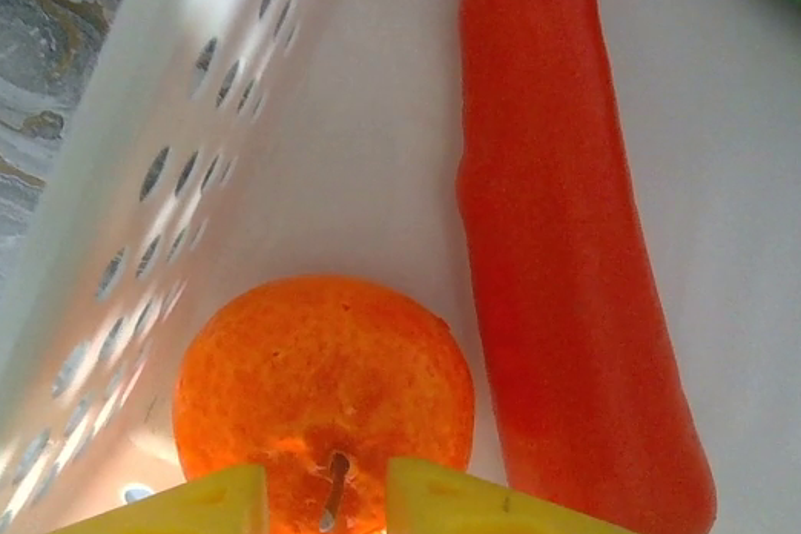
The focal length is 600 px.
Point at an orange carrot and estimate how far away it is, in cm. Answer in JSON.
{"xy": [565, 201], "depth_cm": 11.8}
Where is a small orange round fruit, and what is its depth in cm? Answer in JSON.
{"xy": [319, 393], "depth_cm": 10.6}
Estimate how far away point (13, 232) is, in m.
0.147
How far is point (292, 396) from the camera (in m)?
0.106
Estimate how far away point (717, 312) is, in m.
0.147
